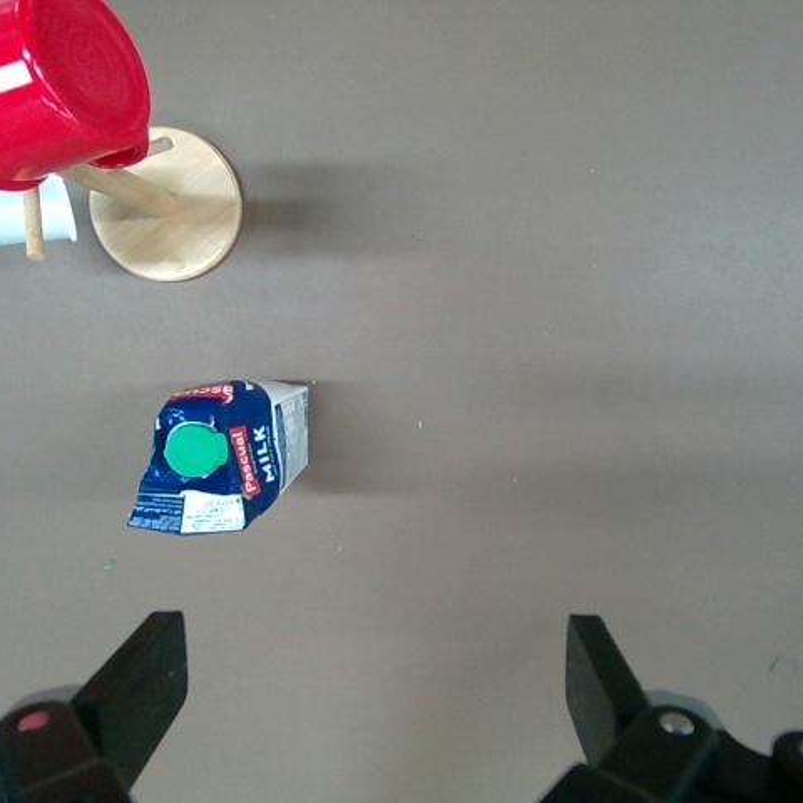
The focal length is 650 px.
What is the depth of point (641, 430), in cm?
57.5
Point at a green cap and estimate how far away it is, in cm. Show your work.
Location: (198, 447)
Endpoints: (164, 450), (228, 450)
Size in the image = 228 - 164 = 64 px
True size ≈ 3.6 cm
Depth = focal length · true size / size in the image = 650 · 3.6 / 64 = 36.6 cm
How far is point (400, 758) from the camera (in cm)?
62.0
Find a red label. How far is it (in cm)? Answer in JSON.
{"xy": [238, 435], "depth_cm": 41.5}
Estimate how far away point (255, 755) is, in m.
0.62
